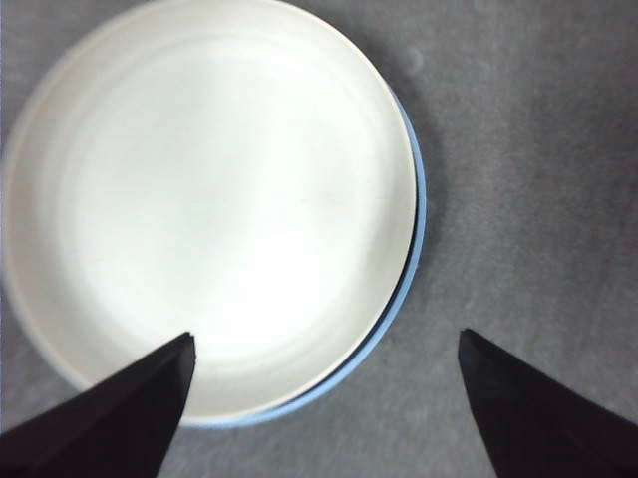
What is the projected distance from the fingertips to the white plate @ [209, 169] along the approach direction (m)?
approx. 0.140m

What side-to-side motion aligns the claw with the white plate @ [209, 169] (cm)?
6.5cm left

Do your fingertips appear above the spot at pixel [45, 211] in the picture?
no

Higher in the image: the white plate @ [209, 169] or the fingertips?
the white plate @ [209, 169]

